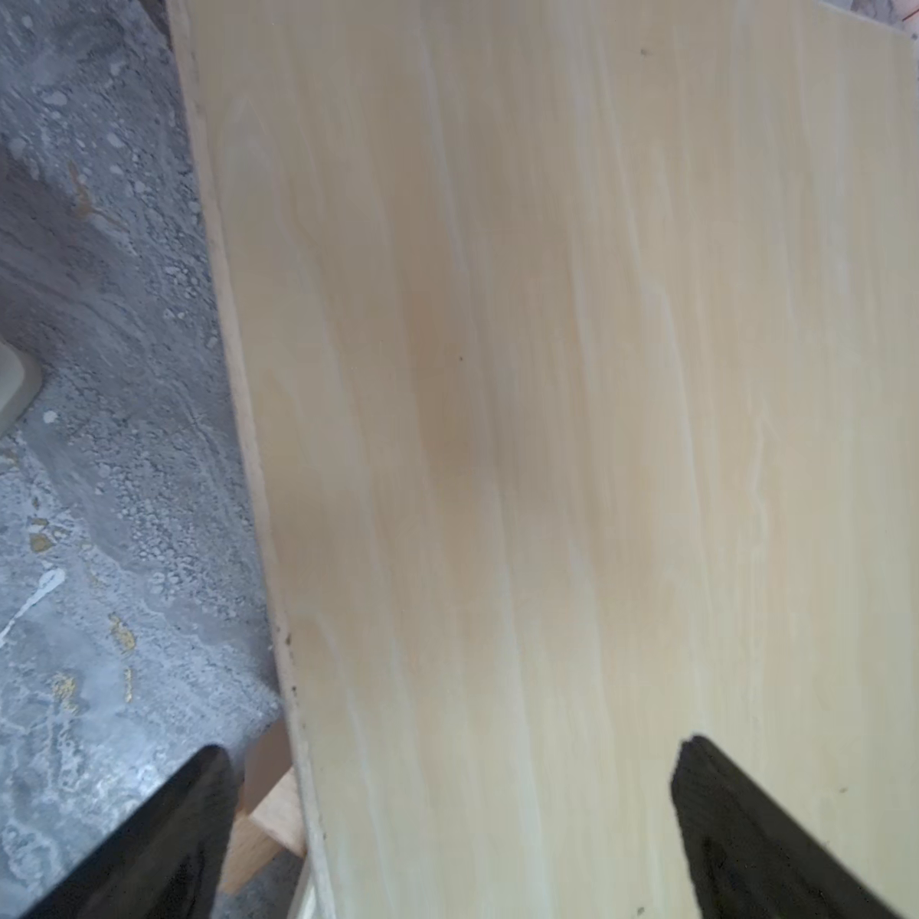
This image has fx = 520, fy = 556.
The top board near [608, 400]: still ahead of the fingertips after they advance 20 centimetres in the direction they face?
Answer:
no
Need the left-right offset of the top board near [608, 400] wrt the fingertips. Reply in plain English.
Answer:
To be in line with the top board near [608, 400], the fingertips should slide 0.045 metres to the right.
